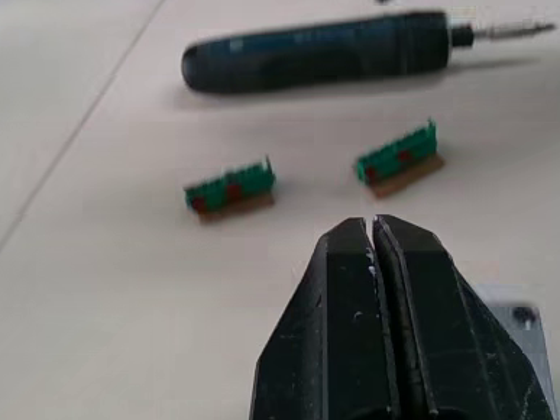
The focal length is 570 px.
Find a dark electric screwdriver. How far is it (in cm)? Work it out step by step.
Location: (411, 42)
Edge pixels: (182, 73), (553, 24)
Apparent span = √((553 − 182)² + (73 − 24)²) = 374 px
True span ≈ 24.8 cm
Distance from the camera = focal length × true span / apparent span = 570 × 24.8 / 374 = 37.8 cm
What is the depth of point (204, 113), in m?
0.374
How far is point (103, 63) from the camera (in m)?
0.440
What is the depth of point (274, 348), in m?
0.065
